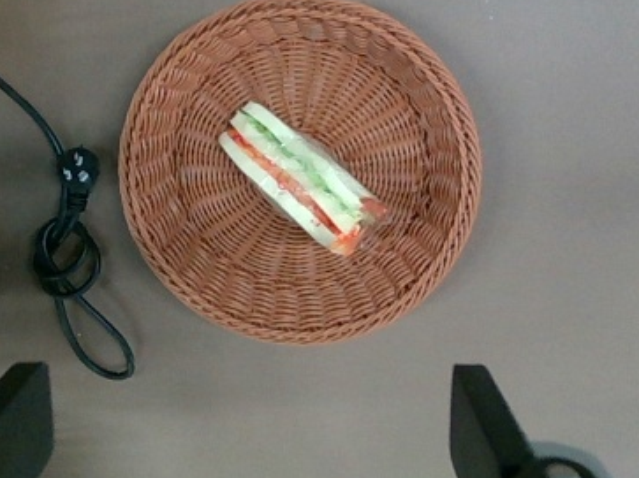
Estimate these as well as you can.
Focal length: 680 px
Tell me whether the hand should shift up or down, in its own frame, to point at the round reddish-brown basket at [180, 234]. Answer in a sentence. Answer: To aim directly at the round reddish-brown basket at [180, 234], the end effector must shift, in its own frame, down.
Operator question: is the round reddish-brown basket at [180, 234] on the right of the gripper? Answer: No.
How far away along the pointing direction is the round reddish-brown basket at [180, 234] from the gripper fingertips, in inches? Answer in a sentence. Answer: The remaining forward travel before the fingers are even with the round reddish-brown basket at [180, 234] is 16.8 in.
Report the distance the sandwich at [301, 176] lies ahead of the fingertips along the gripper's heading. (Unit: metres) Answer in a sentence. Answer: The approach depth from the fingertips to the sandwich at [301, 176] is about 0.351 m.
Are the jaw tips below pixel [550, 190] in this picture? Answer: Yes.
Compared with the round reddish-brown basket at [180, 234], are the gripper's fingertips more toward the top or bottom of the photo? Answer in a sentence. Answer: The gripper's fingertips are closer to the bottom edge than the round reddish-brown basket at [180, 234].
